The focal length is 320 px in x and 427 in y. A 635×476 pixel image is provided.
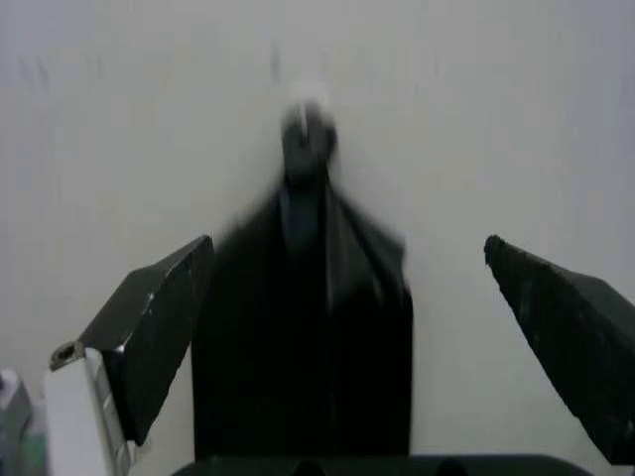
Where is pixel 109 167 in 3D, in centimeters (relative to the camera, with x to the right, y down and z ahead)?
(-31.6, -8.6, 49.5)

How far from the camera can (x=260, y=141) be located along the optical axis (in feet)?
1.489

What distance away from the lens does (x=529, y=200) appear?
1.321ft

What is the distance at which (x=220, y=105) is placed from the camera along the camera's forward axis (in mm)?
459

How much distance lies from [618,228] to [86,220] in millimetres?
747

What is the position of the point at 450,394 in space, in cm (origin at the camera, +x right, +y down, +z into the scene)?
(19.0, 15.9, 44.1)

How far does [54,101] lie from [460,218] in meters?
0.622

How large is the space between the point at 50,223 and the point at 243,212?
0.334m

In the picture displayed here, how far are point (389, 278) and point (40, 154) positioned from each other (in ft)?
1.847

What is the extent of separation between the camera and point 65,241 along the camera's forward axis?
20.48 inches

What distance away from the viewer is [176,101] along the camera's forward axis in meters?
0.469

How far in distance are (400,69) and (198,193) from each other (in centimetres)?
31.0

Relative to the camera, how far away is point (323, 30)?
426 millimetres

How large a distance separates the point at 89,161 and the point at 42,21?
6.81 inches

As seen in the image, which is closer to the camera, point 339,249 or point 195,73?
point 339,249

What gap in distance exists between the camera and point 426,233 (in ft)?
1.403

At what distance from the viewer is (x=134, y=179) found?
0.491m

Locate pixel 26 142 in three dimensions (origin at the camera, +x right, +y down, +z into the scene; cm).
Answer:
(-46.4, -11.9, 51.4)

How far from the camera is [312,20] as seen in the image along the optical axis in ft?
1.402

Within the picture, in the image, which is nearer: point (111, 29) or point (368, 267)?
point (368, 267)
